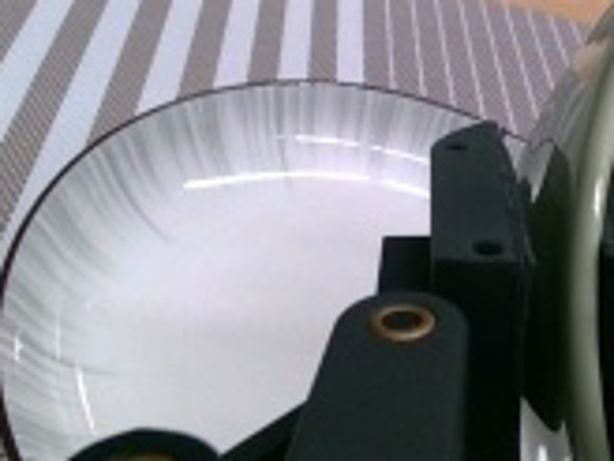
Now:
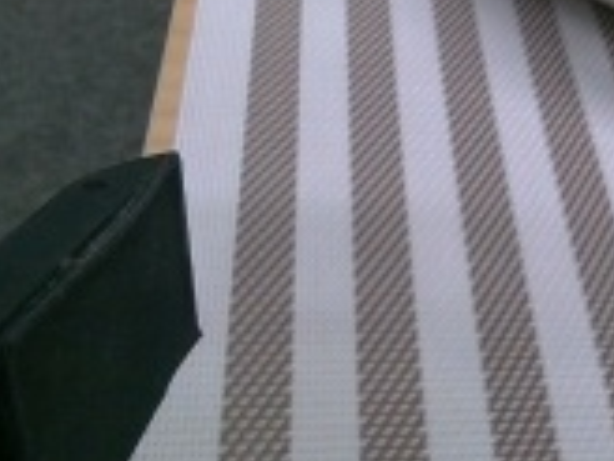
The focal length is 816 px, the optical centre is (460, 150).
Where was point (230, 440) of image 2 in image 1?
out of view
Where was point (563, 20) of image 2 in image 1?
out of view
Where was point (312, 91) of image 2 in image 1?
out of view
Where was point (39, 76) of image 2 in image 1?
out of view
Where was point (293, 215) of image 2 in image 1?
out of view
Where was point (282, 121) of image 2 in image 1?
out of view
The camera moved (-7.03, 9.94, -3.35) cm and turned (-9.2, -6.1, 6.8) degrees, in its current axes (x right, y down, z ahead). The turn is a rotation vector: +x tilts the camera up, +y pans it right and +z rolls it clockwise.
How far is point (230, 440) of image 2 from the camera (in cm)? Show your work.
Same point in image 1: out of view, so can't triangulate
Depth by eye ≈ 13.2 cm
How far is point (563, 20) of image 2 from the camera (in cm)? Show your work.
Same point in image 1: out of view, so can't triangulate
Depth by eye ≈ 22.0 cm
